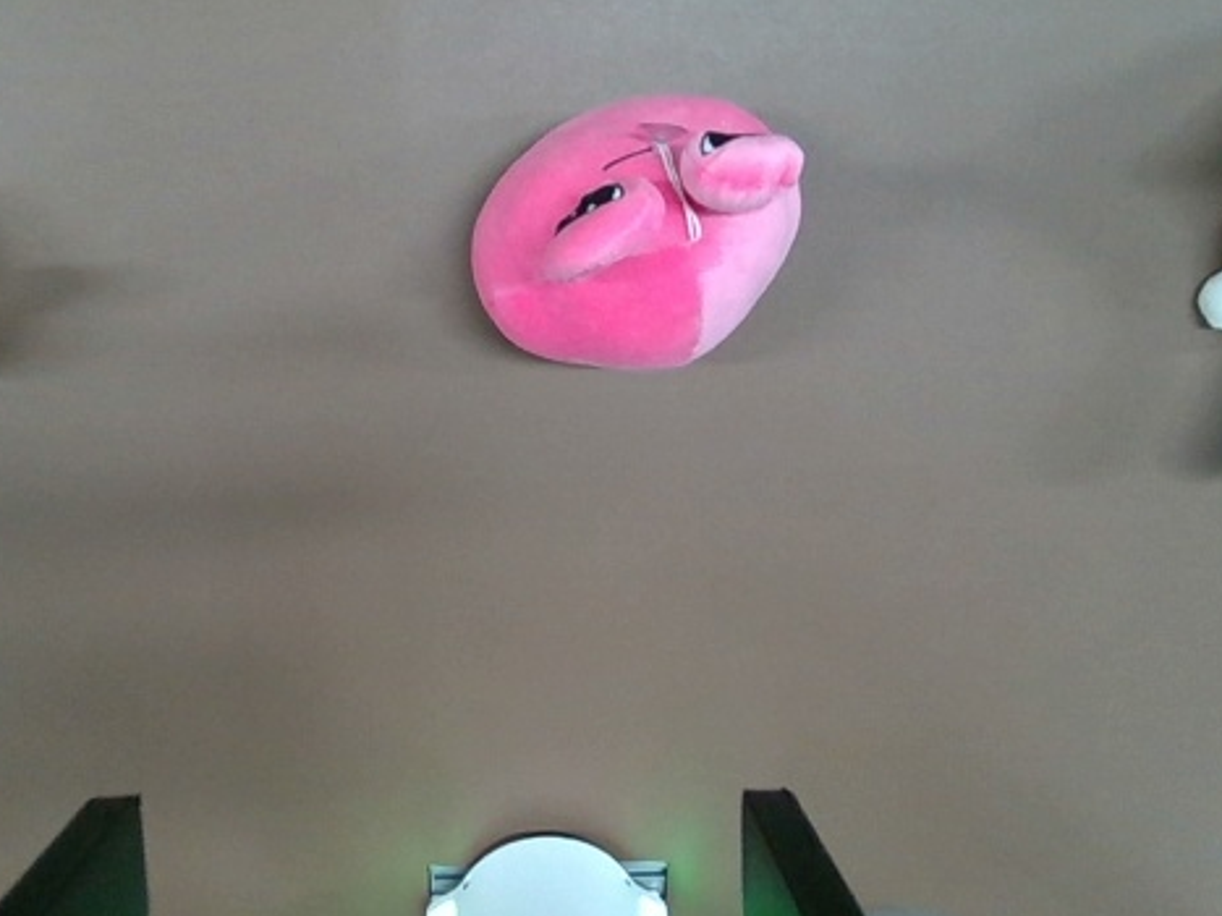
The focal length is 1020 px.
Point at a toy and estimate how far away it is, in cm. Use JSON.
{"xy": [637, 231], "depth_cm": 48.5}
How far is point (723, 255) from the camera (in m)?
0.519
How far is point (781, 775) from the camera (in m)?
0.765
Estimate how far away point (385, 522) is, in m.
0.701
